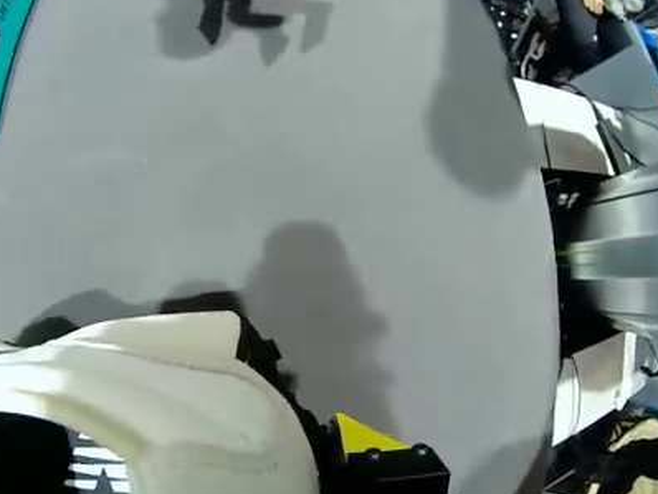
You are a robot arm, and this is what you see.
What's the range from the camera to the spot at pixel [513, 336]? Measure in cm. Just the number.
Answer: 32.6
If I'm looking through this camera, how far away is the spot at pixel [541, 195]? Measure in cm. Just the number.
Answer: 35.0
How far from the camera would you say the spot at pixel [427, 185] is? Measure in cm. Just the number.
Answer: 32.2
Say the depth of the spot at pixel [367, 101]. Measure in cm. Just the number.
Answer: 31.9
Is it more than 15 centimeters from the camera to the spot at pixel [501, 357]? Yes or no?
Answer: Yes.
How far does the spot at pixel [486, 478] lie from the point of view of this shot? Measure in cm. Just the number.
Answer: 30.7
